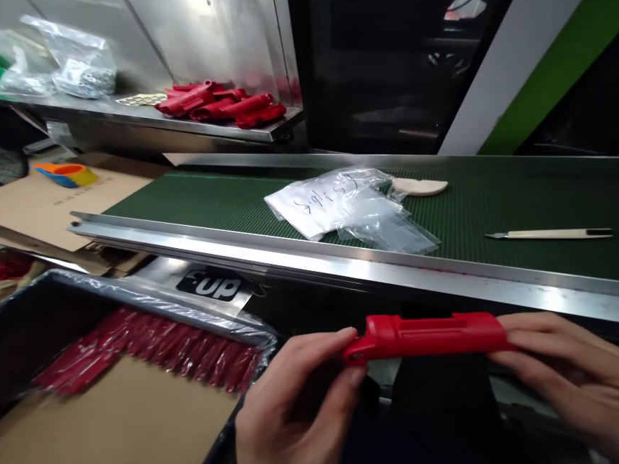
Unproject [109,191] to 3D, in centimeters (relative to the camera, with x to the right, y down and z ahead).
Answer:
(-60.7, -16.2, 79.2)

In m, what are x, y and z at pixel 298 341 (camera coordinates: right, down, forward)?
(-0.007, 0.101, 0.157)

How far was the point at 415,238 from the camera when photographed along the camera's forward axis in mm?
331

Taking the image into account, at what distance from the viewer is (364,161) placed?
50.6 cm

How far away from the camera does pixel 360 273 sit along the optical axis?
30.6 centimetres

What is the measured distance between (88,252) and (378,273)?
76.6 centimetres

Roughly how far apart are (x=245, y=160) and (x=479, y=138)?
571mm

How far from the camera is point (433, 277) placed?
10.77 inches

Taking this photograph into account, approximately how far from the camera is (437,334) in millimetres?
137

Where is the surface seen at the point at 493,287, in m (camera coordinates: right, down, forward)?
(0.223, 0.089, 0.247)

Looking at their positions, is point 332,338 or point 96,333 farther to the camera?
point 96,333

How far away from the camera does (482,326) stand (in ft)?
0.449

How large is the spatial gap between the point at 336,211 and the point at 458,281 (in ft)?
0.775

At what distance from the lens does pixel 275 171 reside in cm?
61.5

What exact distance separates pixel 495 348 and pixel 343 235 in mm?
254

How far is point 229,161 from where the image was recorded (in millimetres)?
684

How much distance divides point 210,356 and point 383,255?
49.2 cm

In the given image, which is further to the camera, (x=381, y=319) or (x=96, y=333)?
(x=96, y=333)

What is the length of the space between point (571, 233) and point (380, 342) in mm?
355

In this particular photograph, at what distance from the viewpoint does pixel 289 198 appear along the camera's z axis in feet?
1.509
